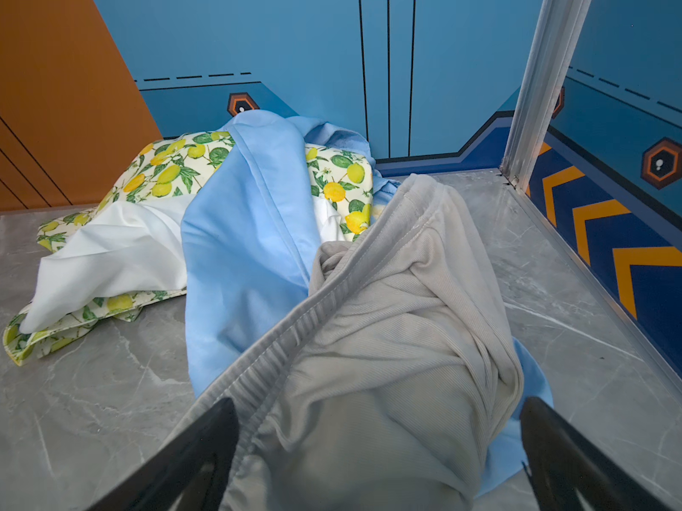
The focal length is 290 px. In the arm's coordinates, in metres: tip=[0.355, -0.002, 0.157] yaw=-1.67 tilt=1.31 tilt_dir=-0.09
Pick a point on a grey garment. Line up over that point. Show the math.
Grey garment: at (375, 392)
Going straight down, the gripper lands at: (381, 467)
Gap right in the picture ~ -0.003 m
Gap up in the picture ~ 0.029 m
Picture right, in the arm's axes = (cos(yaw), sin(yaw)) = (cos(-1.67), sin(-1.67)) = (-0.099, -0.995)
Picture up, in the arm's axes = (-sin(yaw), cos(yaw)) = (0.995, -0.099)
Move = gap right * picture right + gap up * picture up = -0.003 * (-0.099, -0.995) + 0.029 * (0.995, -0.099) = (0.029, 0.000) m
Goal = tip + move = (0.355, -0.002) + (0.029, 0.000) = (0.384, -0.002) m
Length of the move = sqrt(0.029**2 + 0.000**2) = 0.029 m
Lined up before moving (within 0.02 m)? 0.029 >= 0.02, so no
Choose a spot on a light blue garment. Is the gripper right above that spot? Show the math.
Light blue garment: at (249, 235)
Going straight down, the gripper lands at: (381, 467)
Gap right in the picture ~ -0.119 m
Gap up in the picture ~ 0.170 m
Picture right, in the arm's axes = (cos(yaw), sin(yaw)) = (cos(-1.67), sin(-1.67)) = (-0.099, -0.995)
Picture up, in the arm's axes = (-sin(yaw), cos(yaw)) = (0.995, -0.099)
Move = gap right * picture right + gap up * picture up = -0.119 * (-0.099, -0.995) + 0.170 * (0.995, -0.099) = (0.181, 0.102) m
Goal = tip + move = (0.355, -0.002) + (0.181, 0.102) = (0.536, 0.100) m
Length of the move = sqrt(0.181**2 + 0.102**2) = 0.208 m
Lined up (within 0.02 m)? 0.208 >= 0.02, so no
